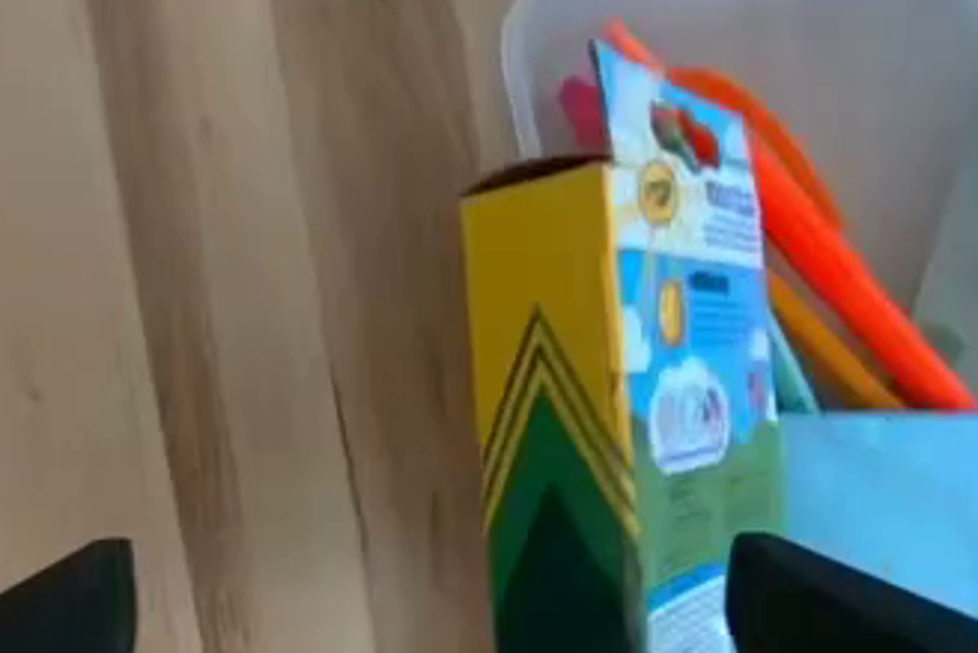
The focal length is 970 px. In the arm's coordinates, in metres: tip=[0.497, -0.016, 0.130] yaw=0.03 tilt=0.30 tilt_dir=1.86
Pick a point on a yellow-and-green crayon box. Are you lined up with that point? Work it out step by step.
Yellow-and-green crayon box: at (606, 469)
Where the gripper would land: (436, 449)
Gap right in the image ≈ 0.025 m
Gap up in the image ≈ 0.006 m, after correcting for the viewing angle (in raw pixels, the point is below the landing spot)
Image right, in the arm's axes = (cos(yaw), sin(yaw)) = (cos(0.03), sin(0.03)) = (1.000, 0.030)
Image up, in the arm's axes = (-sin(yaw), cos(yaw)) = (-0.030, 1.000)
Move = gap right × image right + gap up × image up = 0.025 × (1.000, 0.030) + 0.006 × (-0.030, 1.000) = (0.025, 0.007) m
Goal = tip + move = (0.497, -0.016) + (0.025, 0.007) = (0.522, -0.009) m
Distance to move = √(0.025² + 0.007²) = 0.026 m
Lined up (within 0.02 m)? 0.026 ≥ 0.02, so no
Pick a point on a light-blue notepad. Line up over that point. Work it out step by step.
Light-blue notepad: at (949, 517)
Where the gripper would land: (436, 449)
Gap right in the image ≈ 0.107 m
Gap up in the image ≈ -0.010 m
Image right, in the arm's axes = (cos(yaw), sin(yaw)) = (cos(0.03), sin(0.03)) = (1.000, 0.030)
Image up, in the arm's axes = (-sin(yaw), cos(yaw)) = (-0.030, 1.000)
Move = gap right × image right + gap up × image up = 0.107 × (1.000, 0.030) + (-0.010) × (-0.030, 1.000) = (0.107, -0.007) m
Goal = tip + move = (0.497, -0.016) + (0.107, -0.007) = (0.604, -0.023) m
Distance to move = √(0.107² + (-0.007)²) = 0.107 m
Lined up before the move (within 0.02 m)? 0.107 ≥ 0.02, so no
